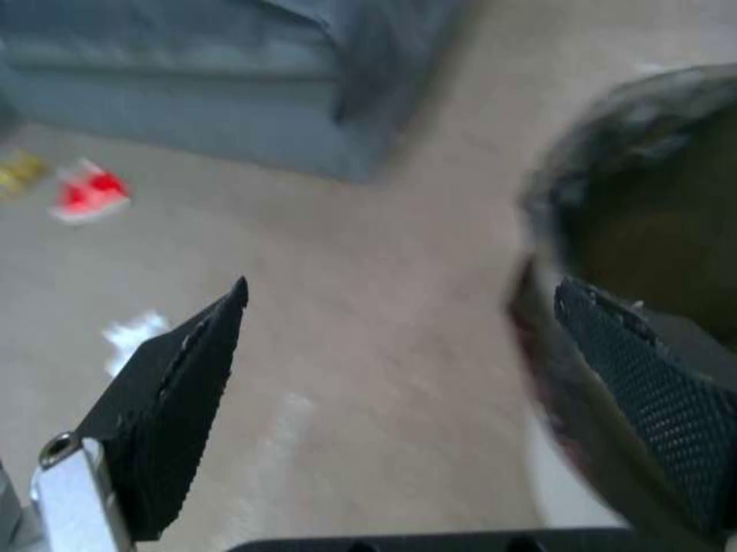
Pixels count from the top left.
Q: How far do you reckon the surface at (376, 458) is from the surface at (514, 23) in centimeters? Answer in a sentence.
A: The vector from the surface at (376, 458) to the surface at (514, 23) has a length of 91.5 centimetres.
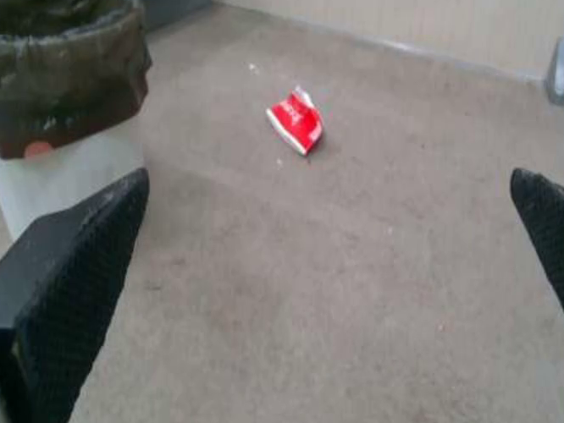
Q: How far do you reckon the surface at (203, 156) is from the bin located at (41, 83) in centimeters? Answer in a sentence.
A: The vector from the surface at (203, 156) to the bin located at (41, 83) has a length of 41.2 centimetres.
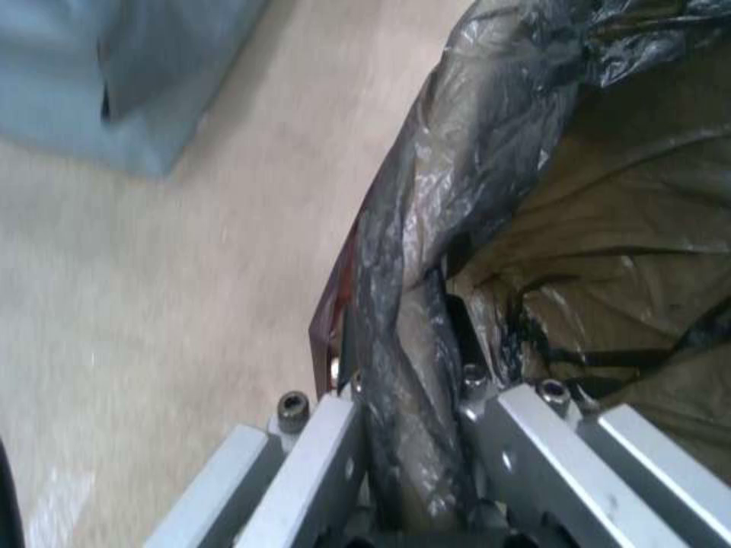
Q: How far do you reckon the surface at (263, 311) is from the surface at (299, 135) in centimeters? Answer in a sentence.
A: The vector from the surface at (263, 311) to the surface at (299, 135) has a length of 30.5 centimetres.
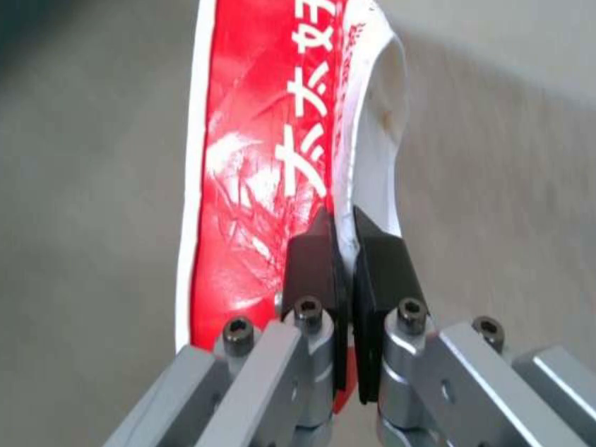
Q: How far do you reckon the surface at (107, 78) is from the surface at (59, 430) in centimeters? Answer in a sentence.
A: The vector from the surface at (107, 78) to the surface at (59, 430) has a length of 49.3 centimetres.
